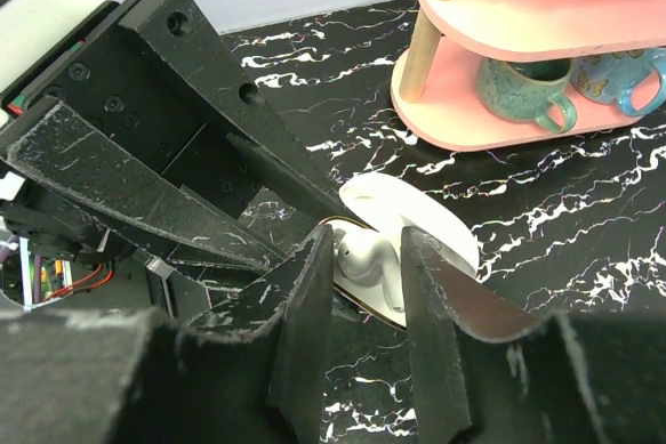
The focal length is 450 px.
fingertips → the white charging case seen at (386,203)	1.2 cm
